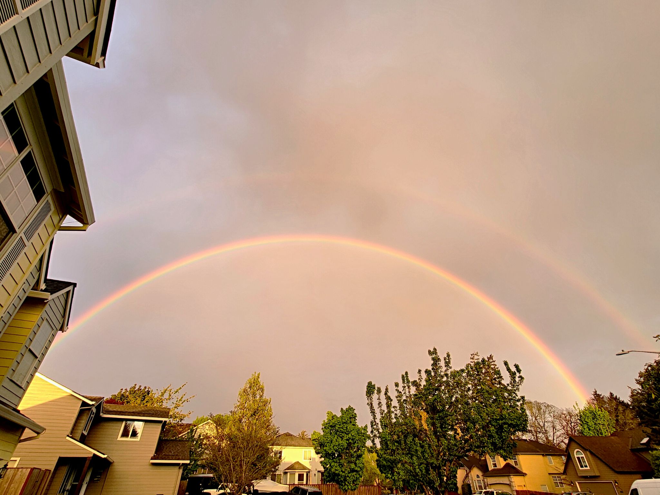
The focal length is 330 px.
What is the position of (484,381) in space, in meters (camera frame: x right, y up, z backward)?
(14.74, -12.80, -31.19)

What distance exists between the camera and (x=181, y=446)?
92.0 feet

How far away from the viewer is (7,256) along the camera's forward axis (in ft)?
22.6

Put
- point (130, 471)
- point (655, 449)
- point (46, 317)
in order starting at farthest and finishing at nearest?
point (655, 449) → point (130, 471) → point (46, 317)

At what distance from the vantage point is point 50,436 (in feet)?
67.4

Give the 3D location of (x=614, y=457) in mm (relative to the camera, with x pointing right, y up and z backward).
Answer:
(31238, -23035, -35875)

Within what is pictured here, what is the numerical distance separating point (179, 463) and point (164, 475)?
46.2 inches

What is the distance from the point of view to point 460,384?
30.7 metres

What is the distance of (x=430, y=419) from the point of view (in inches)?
1197

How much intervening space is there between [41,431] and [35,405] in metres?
13.9

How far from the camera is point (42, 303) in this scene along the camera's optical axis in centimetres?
1050

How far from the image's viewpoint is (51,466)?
19766mm

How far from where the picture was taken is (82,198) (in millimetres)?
8914

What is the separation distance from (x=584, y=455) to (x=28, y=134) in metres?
54.3

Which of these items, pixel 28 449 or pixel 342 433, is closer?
pixel 28 449

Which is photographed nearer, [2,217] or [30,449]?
[2,217]

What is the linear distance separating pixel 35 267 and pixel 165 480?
24.1m

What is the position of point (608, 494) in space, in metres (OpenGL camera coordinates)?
(29.71, -26.40, -34.91)

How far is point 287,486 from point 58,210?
41545 millimetres

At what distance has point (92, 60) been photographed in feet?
25.8

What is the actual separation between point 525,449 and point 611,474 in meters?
11.0

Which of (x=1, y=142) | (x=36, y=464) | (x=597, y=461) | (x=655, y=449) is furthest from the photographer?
(x=597, y=461)

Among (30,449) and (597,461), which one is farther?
(597,461)
